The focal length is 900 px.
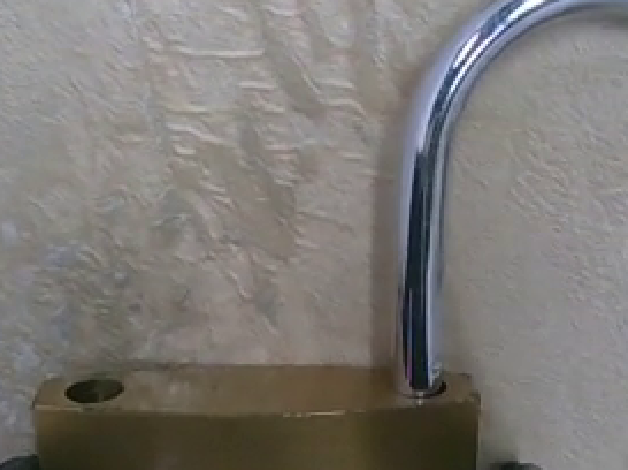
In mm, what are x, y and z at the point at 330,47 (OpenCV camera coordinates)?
(2, -26, 129)

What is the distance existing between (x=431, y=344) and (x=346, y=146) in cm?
3.2

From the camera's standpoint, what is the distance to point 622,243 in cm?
13.7

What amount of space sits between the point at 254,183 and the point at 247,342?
0.03 meters

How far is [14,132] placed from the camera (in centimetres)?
13.2

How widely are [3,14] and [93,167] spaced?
24mm

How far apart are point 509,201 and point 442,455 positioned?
3.9cm

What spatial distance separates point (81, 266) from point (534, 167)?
70mm

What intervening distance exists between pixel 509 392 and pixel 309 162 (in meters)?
0.05

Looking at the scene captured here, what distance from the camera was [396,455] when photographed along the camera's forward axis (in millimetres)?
131

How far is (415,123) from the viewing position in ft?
0.43

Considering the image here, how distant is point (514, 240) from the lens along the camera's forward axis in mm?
137

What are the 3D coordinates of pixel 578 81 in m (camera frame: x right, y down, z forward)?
(0.038, -0.022, 0.131)

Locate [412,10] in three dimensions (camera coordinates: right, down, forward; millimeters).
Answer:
(14, -31, 128)

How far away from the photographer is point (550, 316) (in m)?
0.14

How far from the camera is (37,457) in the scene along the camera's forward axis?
5.39 inches

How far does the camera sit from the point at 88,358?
14.1cm

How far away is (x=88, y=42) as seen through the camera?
0.422 feet
